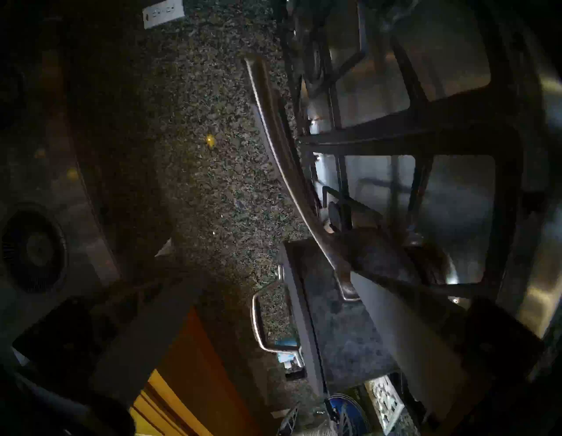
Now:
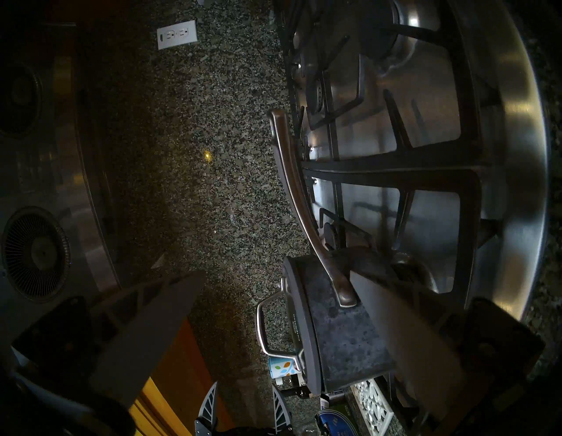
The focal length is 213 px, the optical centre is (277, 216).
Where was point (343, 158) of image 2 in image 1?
[347, 127]
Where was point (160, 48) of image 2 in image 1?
[146, 27]
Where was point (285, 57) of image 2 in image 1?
[278, 24]
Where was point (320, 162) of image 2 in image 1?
[321, 135]
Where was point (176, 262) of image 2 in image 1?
[177, 249]
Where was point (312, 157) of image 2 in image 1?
[313, 131]
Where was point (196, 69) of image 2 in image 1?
[185, 45]
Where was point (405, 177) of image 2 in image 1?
[421, 141]
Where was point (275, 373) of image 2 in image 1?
[282, 357]
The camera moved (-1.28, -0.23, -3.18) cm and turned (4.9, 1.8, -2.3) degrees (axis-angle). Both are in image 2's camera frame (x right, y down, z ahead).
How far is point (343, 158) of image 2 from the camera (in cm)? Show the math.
Same point in image 1: (347, 127)
Lens distortion: small
Corrected for the turn = (347, 127) rotated by (-4.9, -1.8, 2.3) degrees = (341, 151)
Shift in y = 151 - 158 = -7 px, too small to triangulate
Depth ≈ 28.9 cm
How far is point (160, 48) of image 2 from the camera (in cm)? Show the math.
Same point in image 1: (146, 27)
Lens distortion: too large to triangulate
Depth ≈ 50.0 cm
